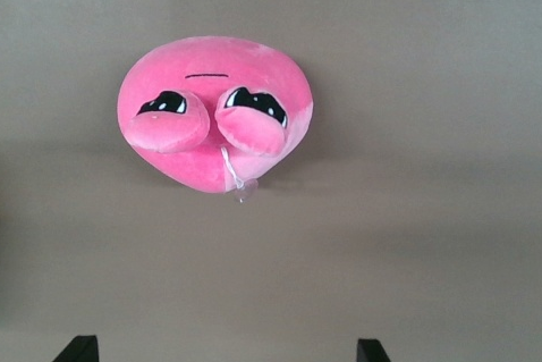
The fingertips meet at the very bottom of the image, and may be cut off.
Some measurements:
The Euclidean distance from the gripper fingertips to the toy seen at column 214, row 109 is 221 mm.
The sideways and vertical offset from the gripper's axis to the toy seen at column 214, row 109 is 24 mm to the left and 101 mm up.
